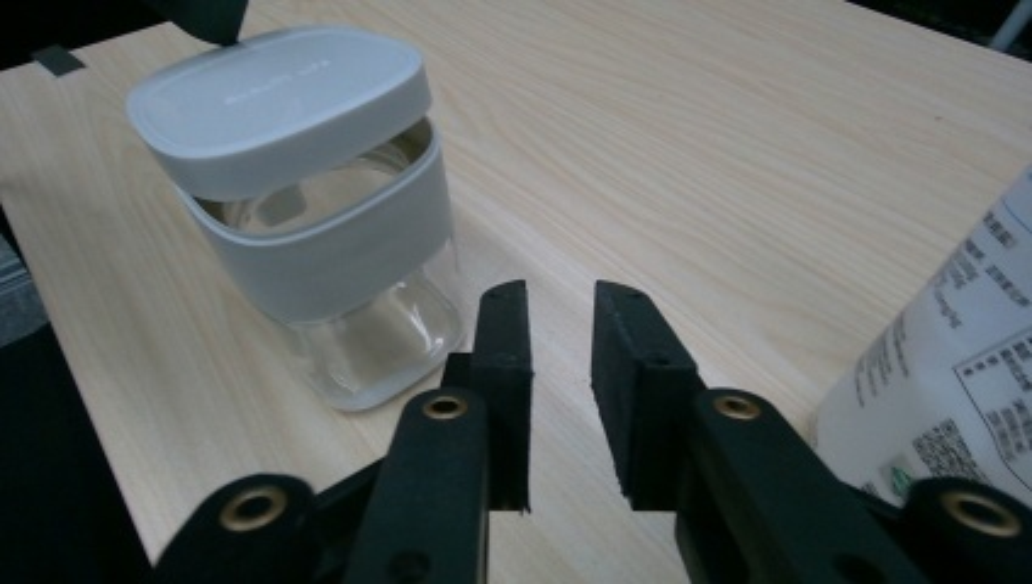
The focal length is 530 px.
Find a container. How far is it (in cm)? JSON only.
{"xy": [281, 122], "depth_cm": 12.7}
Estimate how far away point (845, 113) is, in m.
0.347
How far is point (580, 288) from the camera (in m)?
0.255
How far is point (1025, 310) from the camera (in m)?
0.115
